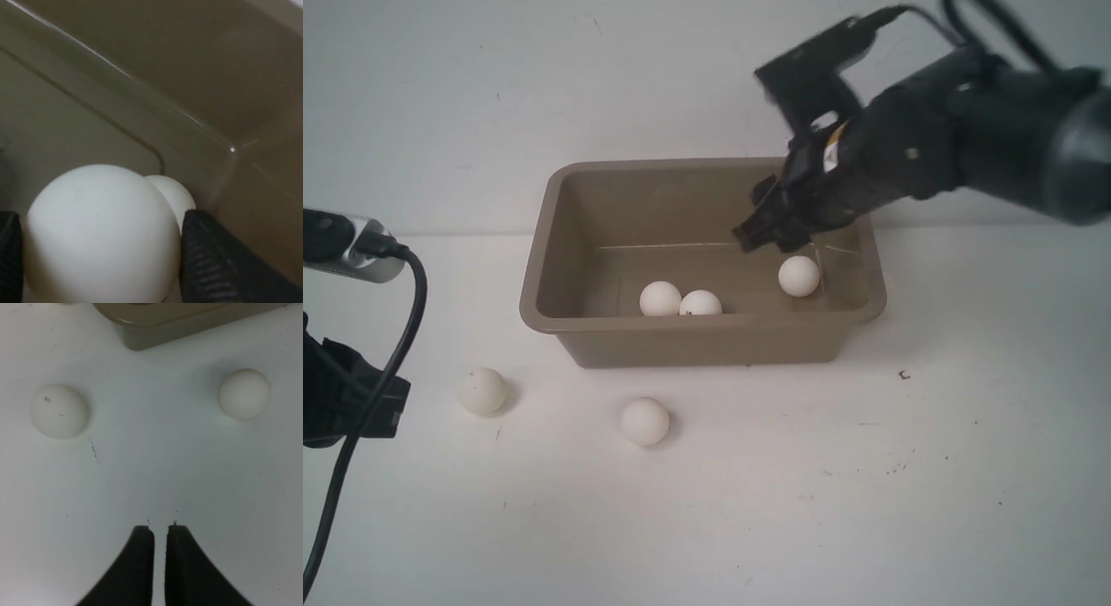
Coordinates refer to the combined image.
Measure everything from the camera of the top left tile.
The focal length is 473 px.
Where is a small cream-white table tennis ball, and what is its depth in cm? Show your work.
Location: (100, 247)
Edge pixels: (24, 234), (180, 234)
Size in pixels = 180 - 24 = 156 px
Actual size ≈ 3.6 cm
Distance from the camera = focal length · actual size / size in pixels = 473 · 3.6 / 156 = 10.9 cm
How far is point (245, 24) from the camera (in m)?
0.23
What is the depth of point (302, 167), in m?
0.23
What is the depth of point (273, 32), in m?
0.22
